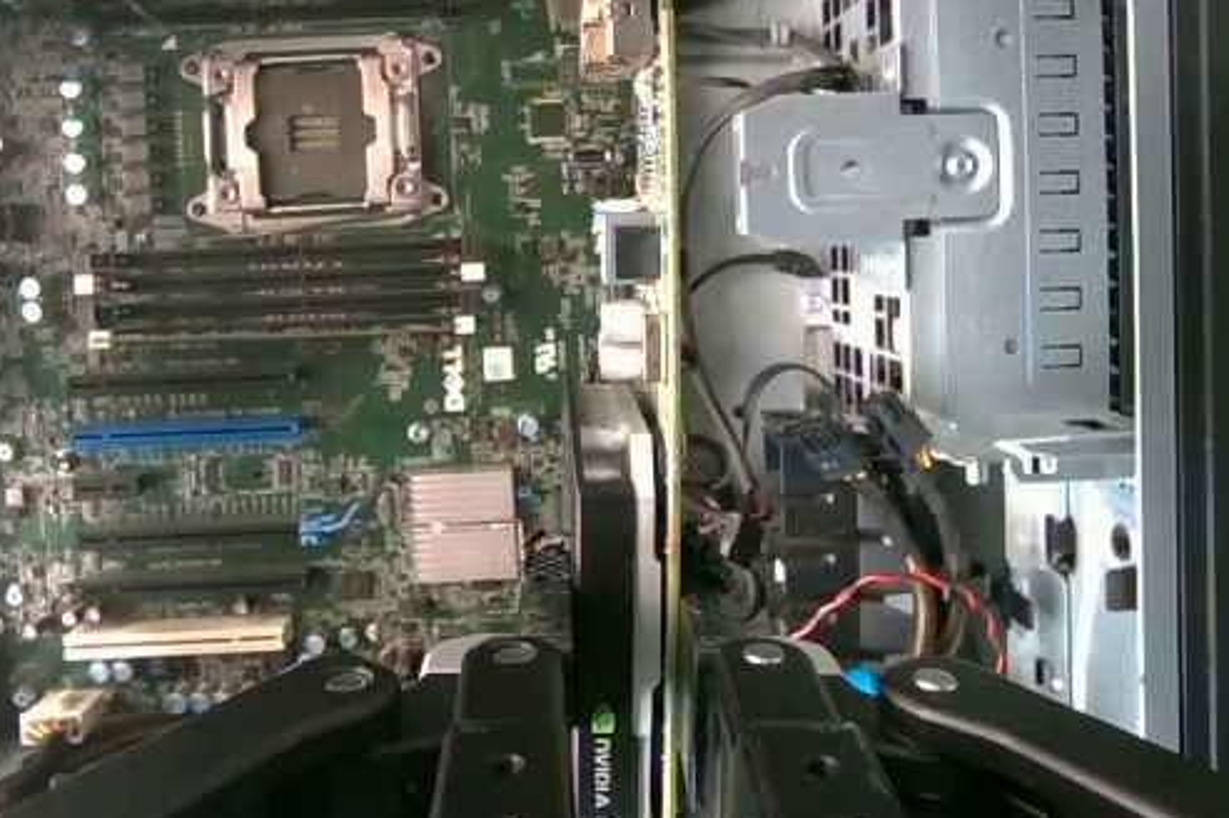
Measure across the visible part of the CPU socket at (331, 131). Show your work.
Actual span ≈ 8.4 cm
Opposite edges: (206, 138), (420, 127)
Span in the image = √((420 − 206)² + (138 − 127)²) = 214 px
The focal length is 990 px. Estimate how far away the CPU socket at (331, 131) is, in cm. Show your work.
Depth = focal length × actual span ÷ span in the image = 990 × 8.4 ÷ 214 = 38.9 cm
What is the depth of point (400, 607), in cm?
39.5
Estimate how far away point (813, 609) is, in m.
0.325
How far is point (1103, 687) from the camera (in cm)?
29.9
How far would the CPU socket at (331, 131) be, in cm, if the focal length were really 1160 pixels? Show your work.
Depth = focal length × actual span ÷ span in the image = 1160 × 8.4 ÷ 214 = 45.5 cm
